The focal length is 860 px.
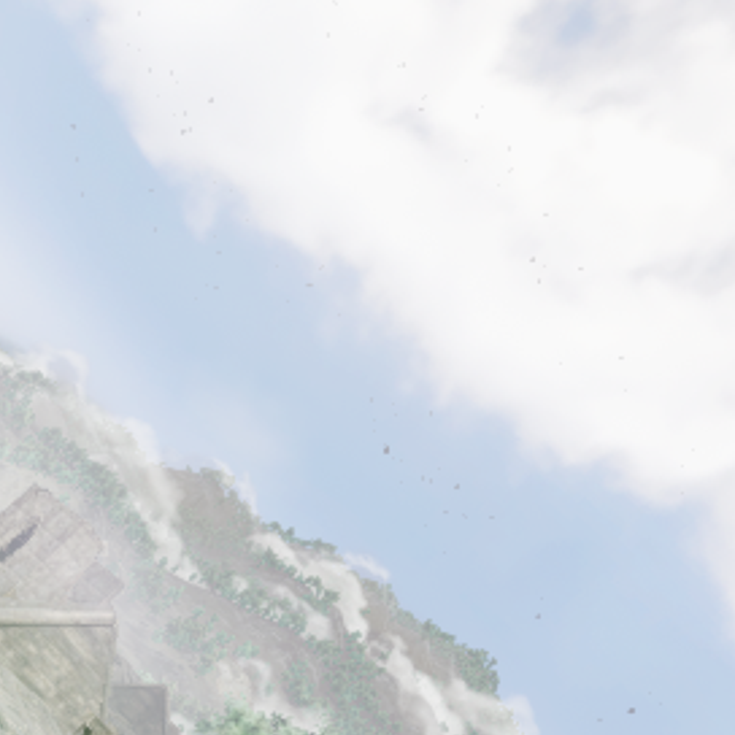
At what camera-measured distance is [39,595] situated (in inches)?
1463

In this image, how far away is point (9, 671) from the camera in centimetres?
1965

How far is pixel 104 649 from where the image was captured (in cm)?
2240

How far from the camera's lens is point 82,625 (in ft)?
70.0
